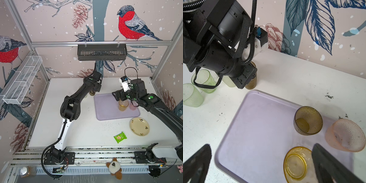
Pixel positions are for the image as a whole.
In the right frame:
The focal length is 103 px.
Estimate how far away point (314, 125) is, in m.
0.31
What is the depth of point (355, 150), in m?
0.24
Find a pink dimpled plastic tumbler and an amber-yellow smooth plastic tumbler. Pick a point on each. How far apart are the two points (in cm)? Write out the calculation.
Pink dimpled plastic tumbler: pixel (345, 136), depth: about 30.6 cm
Amber-yellow smooth plastic tumbler: pixel (296, 164), depth: about 30.1 cm
Difference across the image: about 16.7 cm
Depth difference = 30.6 - 30.1 = 0.5 cm
Straight-line distance = sqrt(difference across the image^2 + depth difference^2) = sqrt(16.7^2 + 0.5^2) = 16.7 cm
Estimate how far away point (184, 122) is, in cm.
39.8
